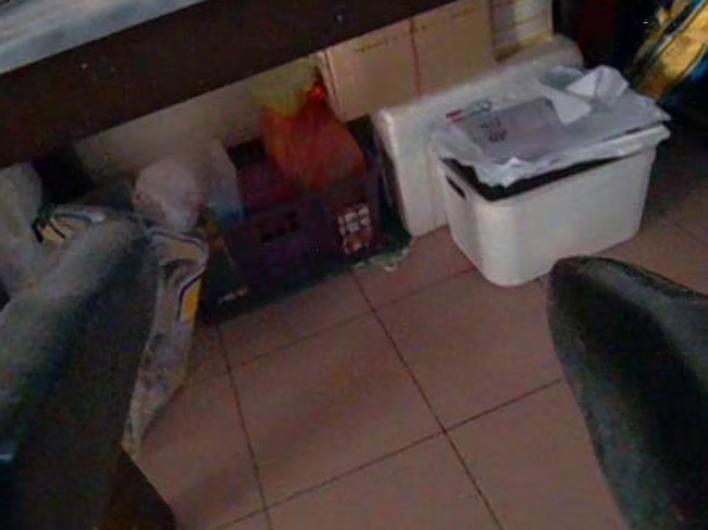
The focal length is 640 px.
In three-dimensional space, how far apart are the spot at pixel 208,234 and the spot at pixel 134,88? Report lengths in inches. Reply in plain English.

Measured point to point, the spot at pixel 208,234 and the spot at pixel 134,88 are 24.4 inches apart.

Depth reading at the spot at pixel 657,0? Report lengths in inches. Reply in plain English.

The camera sees the spot at pixel 657,0 at a depth of 44.3 inches.

The spot at pixel 223,515 nearer to the lens than the spot at pixel 134,88? (Y/N)

N.

Range to the spot at pixel 208,234? Report lengths in inches. Reply in plain English.

The camera's distance to the spot at pixel 208,234 comes out to 43.1 inches.

What's the camera's distance to the spot at pixel 11,245? Report lengths in inches. Reply in plain English.

Measured from the camera, the spot at pixel 11,245 is 39.0 inches away.

Which object has the greater depth, the spot at pixel 147,212 or the spot at pixel 75,388? Reply in plain English.

Between the spot at pixel 147,212 and the spot at pixel 75,388, the one lying at greater depth is the spot at pixel 147,212.

